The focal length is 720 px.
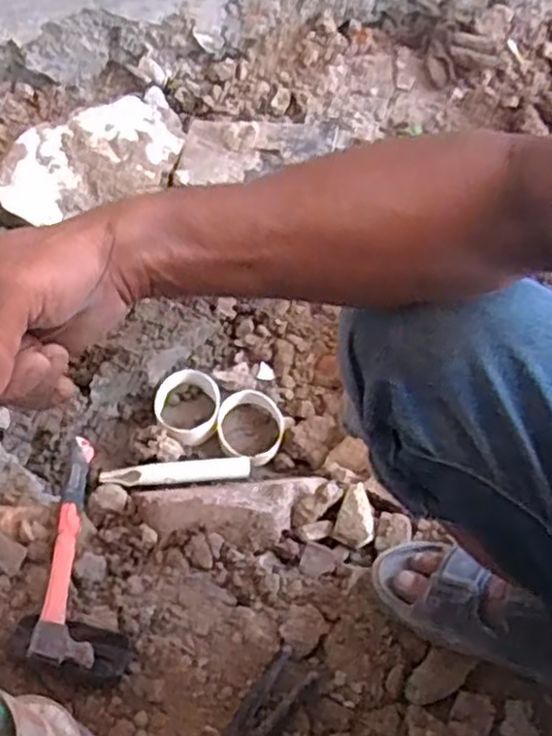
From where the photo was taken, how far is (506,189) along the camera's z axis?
1.210ft

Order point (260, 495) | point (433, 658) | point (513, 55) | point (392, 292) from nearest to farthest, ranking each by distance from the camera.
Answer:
1. point (392, 292)
2. point (433, 658)
3. point (260, 495)
4. point (513, 55)

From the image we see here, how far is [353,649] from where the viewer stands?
673mm

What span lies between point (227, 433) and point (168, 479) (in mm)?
104

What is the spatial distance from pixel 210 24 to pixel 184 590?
2.679 feet

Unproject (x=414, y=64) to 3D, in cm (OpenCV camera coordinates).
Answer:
(20.3, -45.5, 114.2)

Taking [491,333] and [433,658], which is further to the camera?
[433,658]

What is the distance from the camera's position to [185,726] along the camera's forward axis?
608mm

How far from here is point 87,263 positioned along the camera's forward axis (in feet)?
1.085

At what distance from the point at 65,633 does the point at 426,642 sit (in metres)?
0.330

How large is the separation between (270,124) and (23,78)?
0.380 meters

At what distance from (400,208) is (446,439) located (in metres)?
0.137

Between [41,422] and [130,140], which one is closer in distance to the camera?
[41,422]

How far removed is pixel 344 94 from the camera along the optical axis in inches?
43.78

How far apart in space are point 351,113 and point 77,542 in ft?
2.457

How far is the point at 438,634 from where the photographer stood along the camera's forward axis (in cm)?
65.3

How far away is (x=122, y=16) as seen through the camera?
103.3 cm

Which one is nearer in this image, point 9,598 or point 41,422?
point 9,598

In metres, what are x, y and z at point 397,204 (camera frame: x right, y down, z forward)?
(0.059, -0.081, 0.375)

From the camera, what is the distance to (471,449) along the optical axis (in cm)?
42.8

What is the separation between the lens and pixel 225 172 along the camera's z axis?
104.0 cm

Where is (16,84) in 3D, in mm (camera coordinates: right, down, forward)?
(-398, -431, 1079)

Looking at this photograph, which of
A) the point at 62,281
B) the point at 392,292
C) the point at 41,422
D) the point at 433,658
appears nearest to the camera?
the point at 62,281
